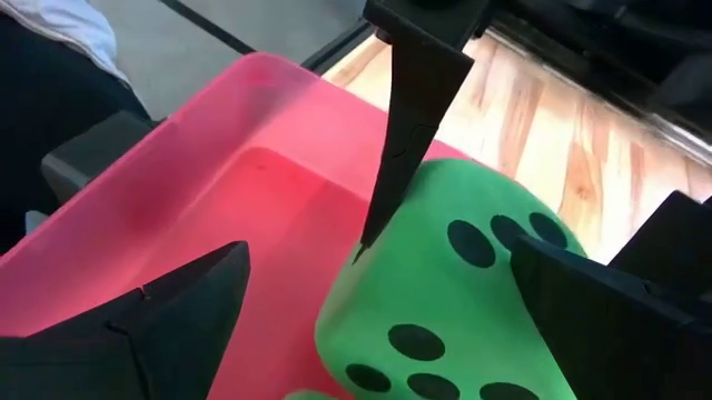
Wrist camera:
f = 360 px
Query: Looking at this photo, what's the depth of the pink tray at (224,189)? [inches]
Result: 8.6 inches
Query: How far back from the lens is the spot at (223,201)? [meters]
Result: 0.216 meters
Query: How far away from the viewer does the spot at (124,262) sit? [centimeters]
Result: 16.8 centimeters
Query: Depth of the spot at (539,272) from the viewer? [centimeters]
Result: 9.5 centimeters
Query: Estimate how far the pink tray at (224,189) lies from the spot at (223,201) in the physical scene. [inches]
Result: 0.3 inches
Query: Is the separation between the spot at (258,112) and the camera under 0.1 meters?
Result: no
